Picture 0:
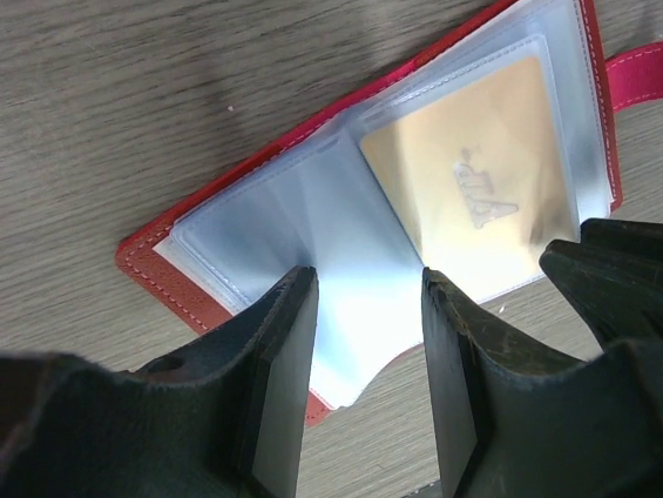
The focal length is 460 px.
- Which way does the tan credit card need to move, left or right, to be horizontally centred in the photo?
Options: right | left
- left
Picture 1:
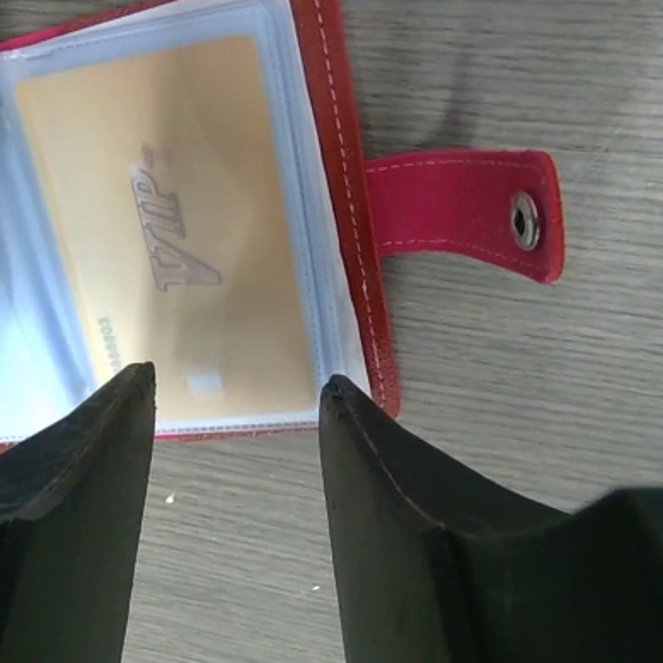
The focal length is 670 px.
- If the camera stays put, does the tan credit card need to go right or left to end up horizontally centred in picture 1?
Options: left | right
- right
